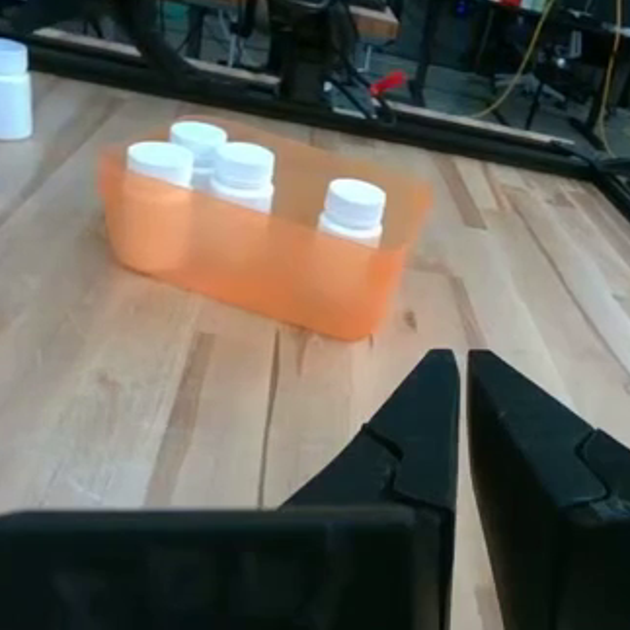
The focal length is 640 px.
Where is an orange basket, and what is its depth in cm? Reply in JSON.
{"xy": [250, 258], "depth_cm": 36.3}
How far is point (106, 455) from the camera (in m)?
0.264
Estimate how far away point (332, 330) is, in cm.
37.6
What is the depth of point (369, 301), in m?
0.364
